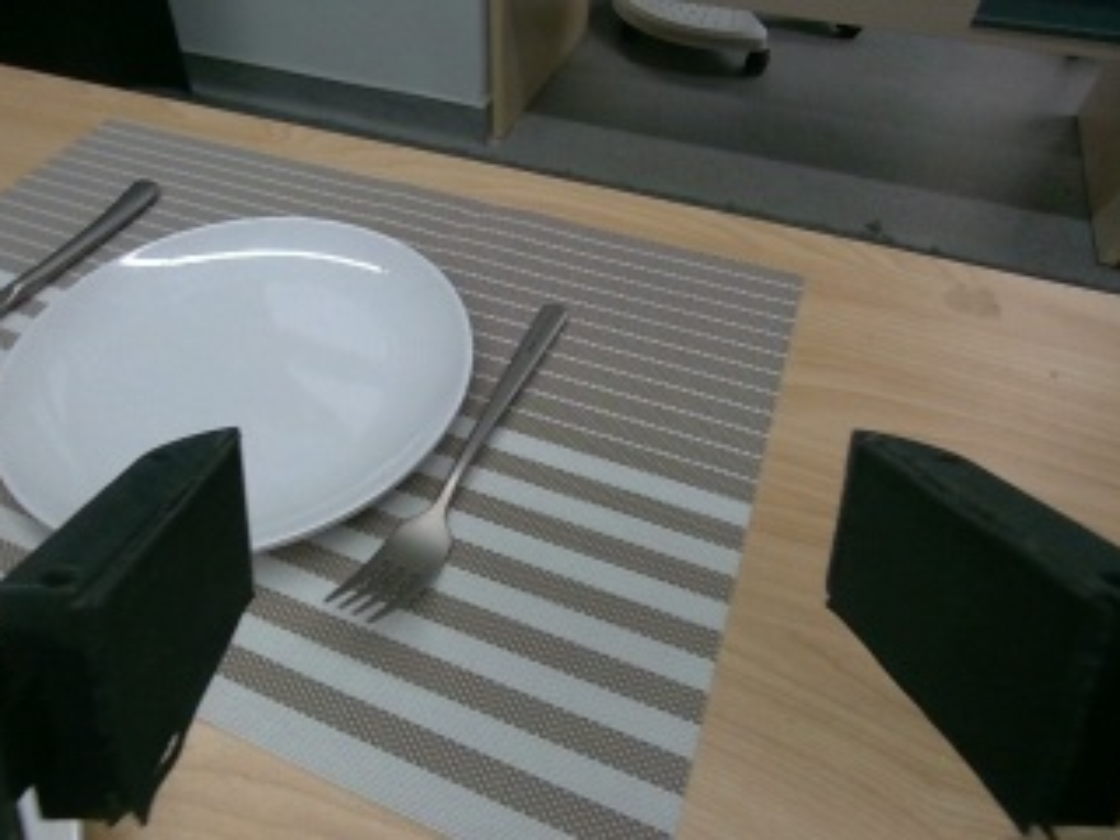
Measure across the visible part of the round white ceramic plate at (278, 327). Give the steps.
Real span ≈ 20.0 cm
Opposite edges: (8, 355), (461, 402)
Span in pixels = √((461 - 8)² + (402 - 355)²) = 455 px
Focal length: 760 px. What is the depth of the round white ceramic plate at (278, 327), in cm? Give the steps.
Distance = focal length · real span / span in pixels = 760 · 20.0 / 455 = 33.4 cm
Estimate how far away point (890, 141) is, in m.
1.561
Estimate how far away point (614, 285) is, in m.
0.379
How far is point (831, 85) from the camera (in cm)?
172.0
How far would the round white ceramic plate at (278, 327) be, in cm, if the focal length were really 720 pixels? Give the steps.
Distance = focal length · real span / span in pixels = 720 · 20.0 / 455 = 31.6 cm
